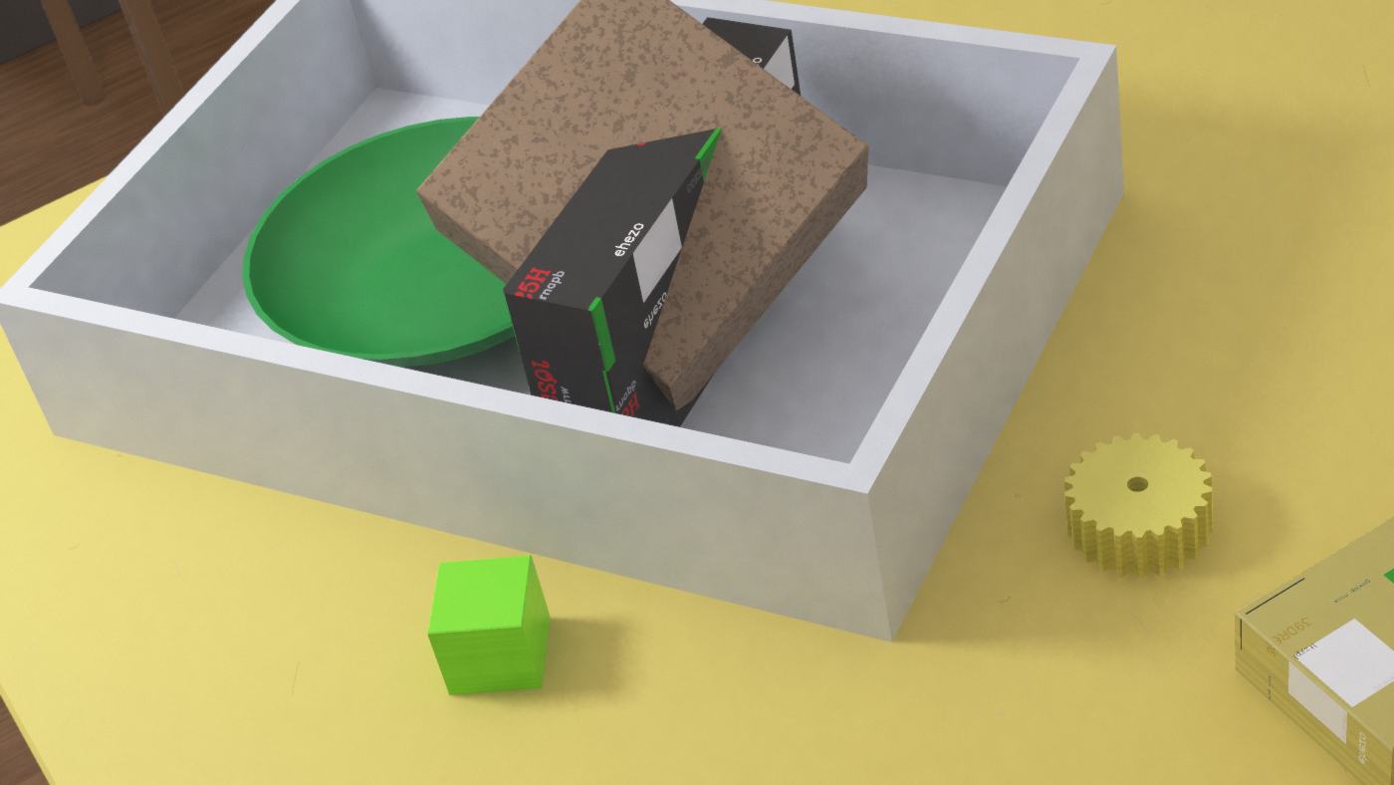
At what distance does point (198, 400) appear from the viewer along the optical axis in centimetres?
92.7

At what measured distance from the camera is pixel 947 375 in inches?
32.94

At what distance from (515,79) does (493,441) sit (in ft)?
0.493

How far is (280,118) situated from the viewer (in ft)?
3.533

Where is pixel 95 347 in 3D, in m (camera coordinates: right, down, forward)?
(-0.237, -0.018, 0.934)

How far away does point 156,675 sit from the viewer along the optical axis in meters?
0.883

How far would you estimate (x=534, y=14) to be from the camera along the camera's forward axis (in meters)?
1.062

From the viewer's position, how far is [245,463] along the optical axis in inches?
37.16

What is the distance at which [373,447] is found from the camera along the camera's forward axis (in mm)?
896

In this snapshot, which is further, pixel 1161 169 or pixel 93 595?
pixel 1161 169

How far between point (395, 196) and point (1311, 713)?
47.7cm

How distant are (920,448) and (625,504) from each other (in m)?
0.108

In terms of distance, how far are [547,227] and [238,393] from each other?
5.32 inches

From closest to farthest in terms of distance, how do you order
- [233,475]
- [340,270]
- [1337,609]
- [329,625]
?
[1337,609] → [329,625] → [233,475] → [340,270]

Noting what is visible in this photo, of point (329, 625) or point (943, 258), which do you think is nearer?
point (329, 625)

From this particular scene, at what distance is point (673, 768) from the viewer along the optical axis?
811 millimetres

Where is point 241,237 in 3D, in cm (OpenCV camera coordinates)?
(-20.5, -7.0, 106.7)
